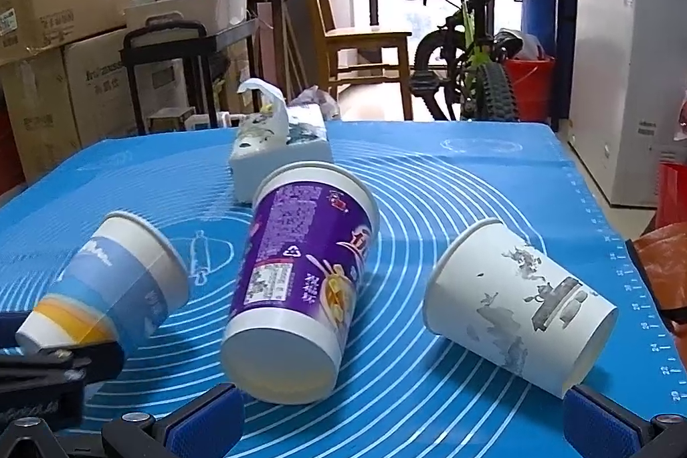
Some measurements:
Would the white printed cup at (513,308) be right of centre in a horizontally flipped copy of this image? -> No
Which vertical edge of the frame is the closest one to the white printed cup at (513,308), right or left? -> Right
